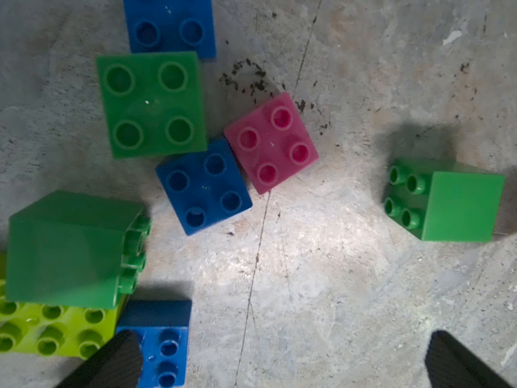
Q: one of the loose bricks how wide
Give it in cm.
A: Somewhere near 3.2 cm.
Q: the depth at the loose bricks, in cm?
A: The camera is 10.2 cm from the loose bricks.
